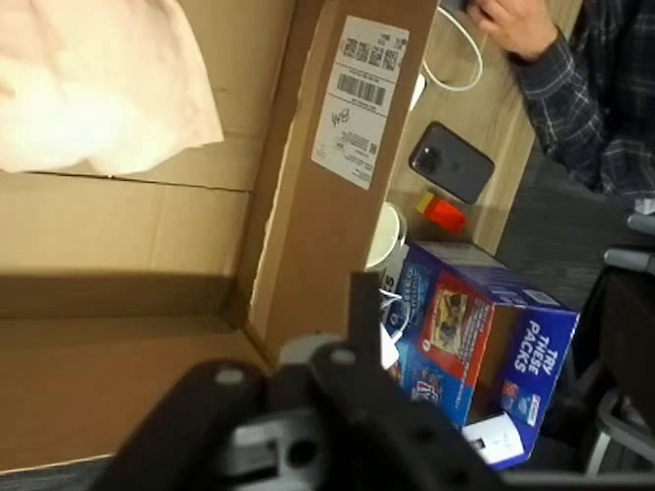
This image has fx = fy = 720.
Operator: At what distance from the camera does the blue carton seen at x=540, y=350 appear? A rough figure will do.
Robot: 102 cm
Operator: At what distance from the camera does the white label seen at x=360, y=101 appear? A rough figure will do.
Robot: 71 cm
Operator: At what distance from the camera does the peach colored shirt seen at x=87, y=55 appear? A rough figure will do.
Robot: 70 cm
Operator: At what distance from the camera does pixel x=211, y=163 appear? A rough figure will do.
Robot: 88 cm
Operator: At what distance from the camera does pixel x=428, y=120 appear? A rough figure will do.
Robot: 103 cm
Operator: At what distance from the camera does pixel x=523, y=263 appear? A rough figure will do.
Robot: 255 cm
